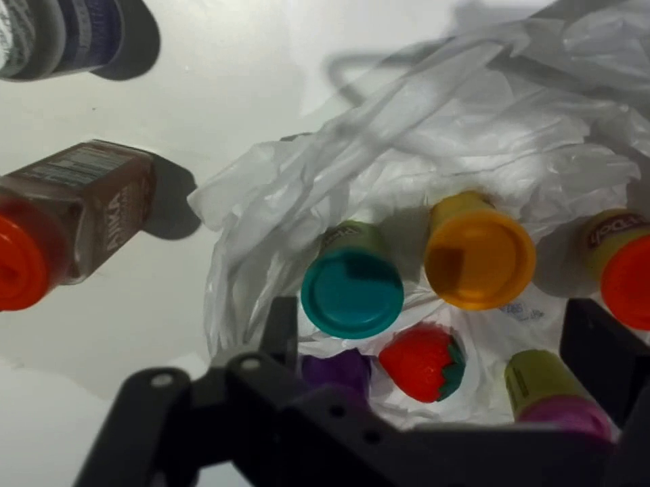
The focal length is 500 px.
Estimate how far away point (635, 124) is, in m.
0.232
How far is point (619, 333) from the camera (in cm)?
13.1
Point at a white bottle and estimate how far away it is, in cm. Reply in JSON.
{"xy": [85, 34], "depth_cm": 21.4}
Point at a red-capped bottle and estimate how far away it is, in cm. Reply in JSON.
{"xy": [98, 202], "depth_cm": 21.9}
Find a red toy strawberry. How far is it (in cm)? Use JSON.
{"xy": [420, 362], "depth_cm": 27.7}
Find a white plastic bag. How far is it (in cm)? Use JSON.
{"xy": [498, 121], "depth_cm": 24.3}
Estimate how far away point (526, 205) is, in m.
0.267
